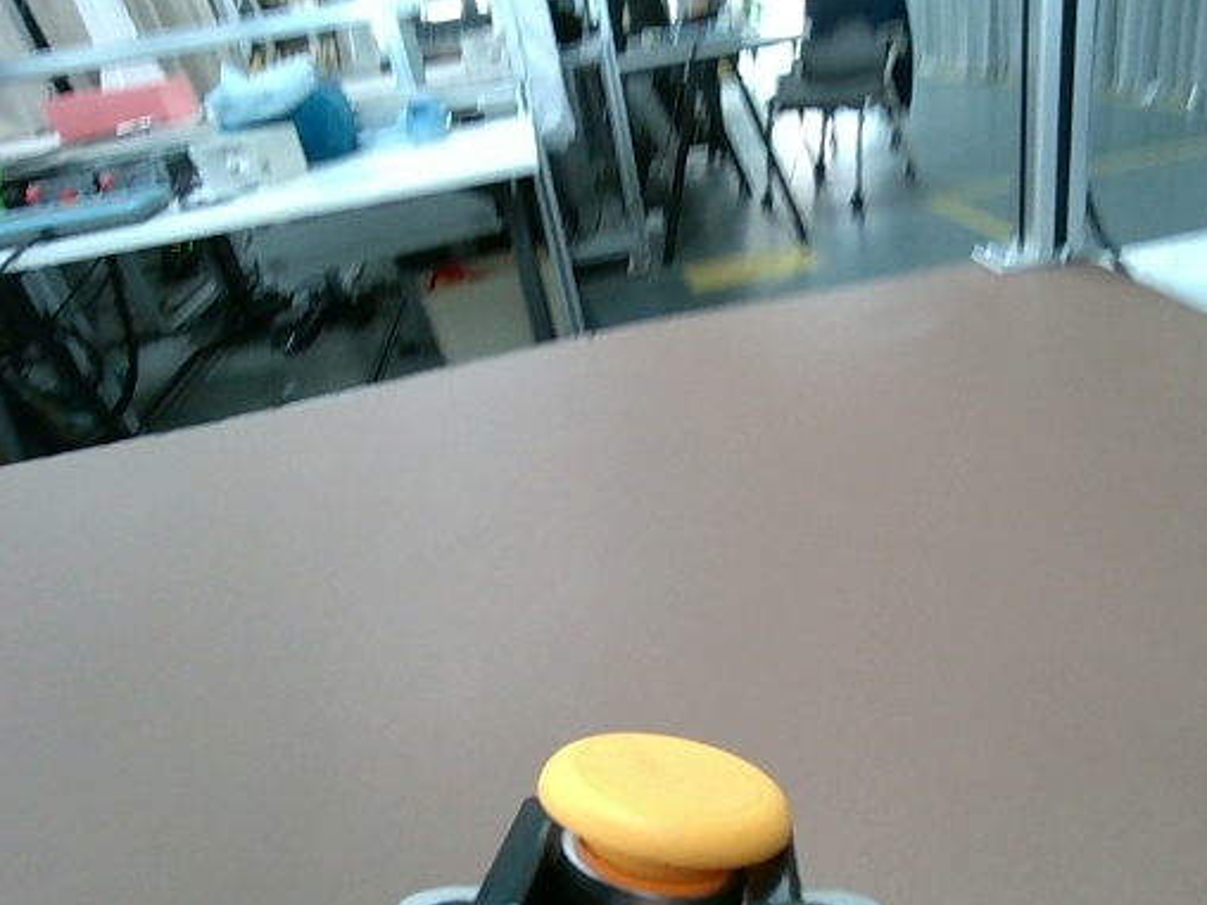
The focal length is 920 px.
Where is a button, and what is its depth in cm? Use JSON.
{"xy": [668, 813], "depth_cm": 12.2}
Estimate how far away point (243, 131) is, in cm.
175.2
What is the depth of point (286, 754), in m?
0.325
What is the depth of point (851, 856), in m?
0.256
